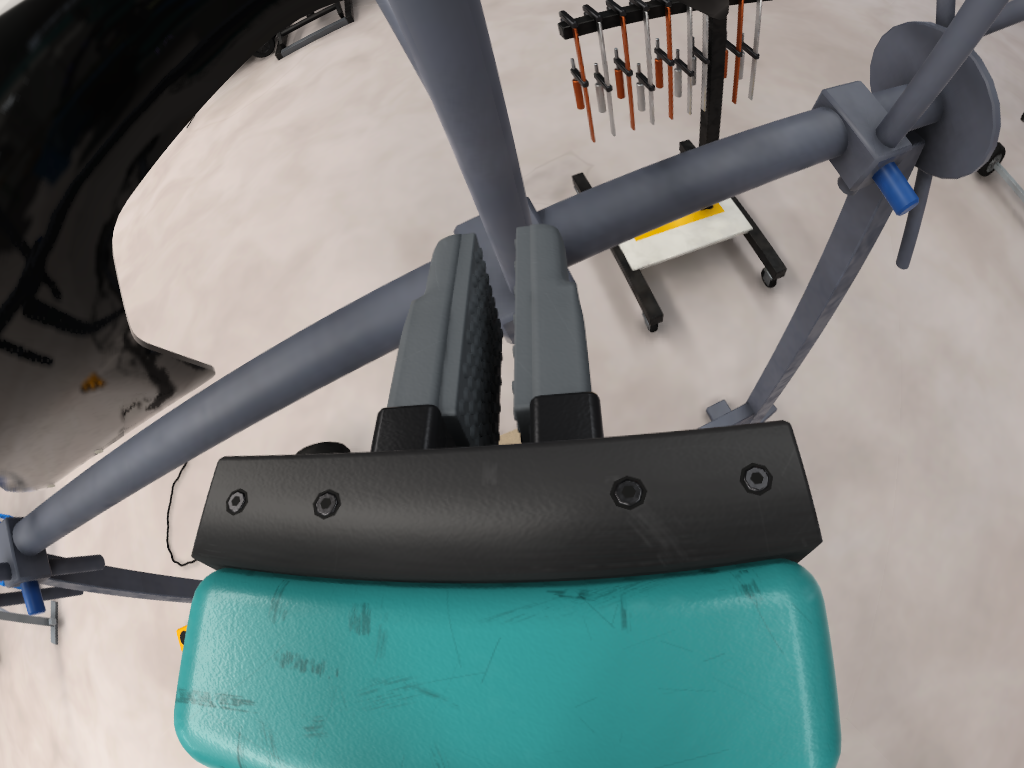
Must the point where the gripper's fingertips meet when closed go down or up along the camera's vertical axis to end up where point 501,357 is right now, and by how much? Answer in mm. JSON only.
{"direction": "down", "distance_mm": 19}

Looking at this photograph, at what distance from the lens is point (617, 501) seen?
6.2 cm

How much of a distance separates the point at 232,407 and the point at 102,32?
29.4cm

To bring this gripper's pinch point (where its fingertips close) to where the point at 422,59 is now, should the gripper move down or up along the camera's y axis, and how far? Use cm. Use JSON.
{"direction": "up", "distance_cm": 5.1}

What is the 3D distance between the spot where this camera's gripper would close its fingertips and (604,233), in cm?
17.5

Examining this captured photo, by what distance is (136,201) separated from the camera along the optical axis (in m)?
2.638

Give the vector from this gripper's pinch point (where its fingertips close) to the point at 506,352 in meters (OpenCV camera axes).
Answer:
(-0.015, -0.066, 1.319)

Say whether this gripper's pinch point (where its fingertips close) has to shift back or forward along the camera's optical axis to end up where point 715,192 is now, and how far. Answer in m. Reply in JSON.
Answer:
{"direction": "forward", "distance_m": 0.151}

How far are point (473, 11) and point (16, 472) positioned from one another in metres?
1.067

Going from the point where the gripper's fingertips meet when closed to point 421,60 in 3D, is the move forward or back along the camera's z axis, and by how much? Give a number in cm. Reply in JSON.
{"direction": "back", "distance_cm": 3.0}

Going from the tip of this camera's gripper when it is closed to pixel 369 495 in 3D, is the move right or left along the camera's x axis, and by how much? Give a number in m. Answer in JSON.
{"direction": "left", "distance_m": 0.020}

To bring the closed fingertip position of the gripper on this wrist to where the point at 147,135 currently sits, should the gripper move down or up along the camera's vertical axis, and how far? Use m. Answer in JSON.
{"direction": "up", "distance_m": 0.175}

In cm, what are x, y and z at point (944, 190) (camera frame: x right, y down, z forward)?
(167.5, -74.9, 129.2)

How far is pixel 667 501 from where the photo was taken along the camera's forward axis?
6.1cm

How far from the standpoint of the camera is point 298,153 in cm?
218.6

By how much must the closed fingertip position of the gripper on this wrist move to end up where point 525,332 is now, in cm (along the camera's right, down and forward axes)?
(0.3, 1.6, -3.7)

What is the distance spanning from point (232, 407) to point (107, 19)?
29.9 centimetres

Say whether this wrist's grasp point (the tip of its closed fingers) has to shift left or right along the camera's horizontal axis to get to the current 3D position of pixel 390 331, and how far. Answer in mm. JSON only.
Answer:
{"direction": "left", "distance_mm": 72}

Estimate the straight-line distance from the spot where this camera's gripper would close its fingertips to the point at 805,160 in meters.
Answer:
0.284

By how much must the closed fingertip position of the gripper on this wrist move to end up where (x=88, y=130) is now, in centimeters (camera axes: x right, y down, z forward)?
(-32.6, -17.0, 11.8)
